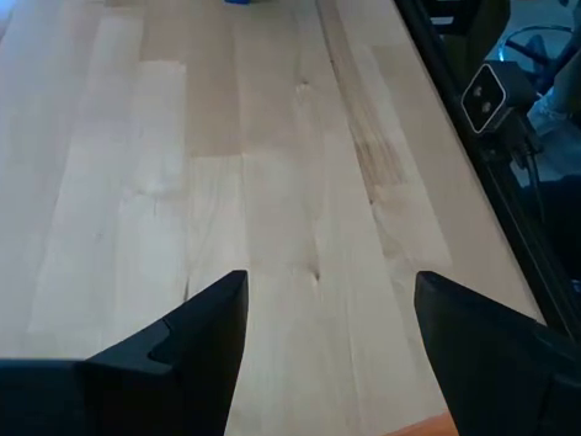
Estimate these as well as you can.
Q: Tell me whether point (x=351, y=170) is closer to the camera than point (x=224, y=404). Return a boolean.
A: false
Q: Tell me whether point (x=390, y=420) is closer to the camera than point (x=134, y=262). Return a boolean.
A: true
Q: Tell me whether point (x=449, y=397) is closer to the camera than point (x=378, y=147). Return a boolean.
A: true
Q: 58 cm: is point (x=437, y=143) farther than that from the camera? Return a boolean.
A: false
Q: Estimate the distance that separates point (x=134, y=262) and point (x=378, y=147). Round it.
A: Looks like 21 cm.
